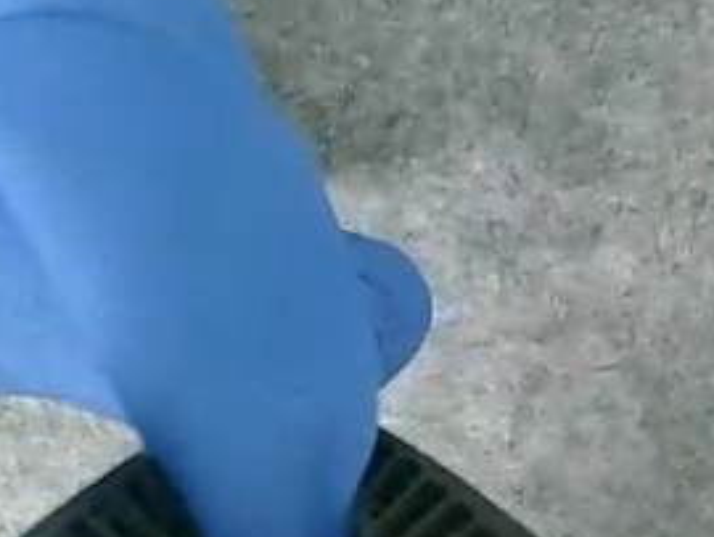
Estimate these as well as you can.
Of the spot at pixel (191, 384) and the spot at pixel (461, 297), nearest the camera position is the spot at pixel (191, 384).
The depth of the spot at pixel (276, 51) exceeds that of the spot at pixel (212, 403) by 9.6 cm.
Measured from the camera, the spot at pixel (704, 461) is 23.4 cm away.
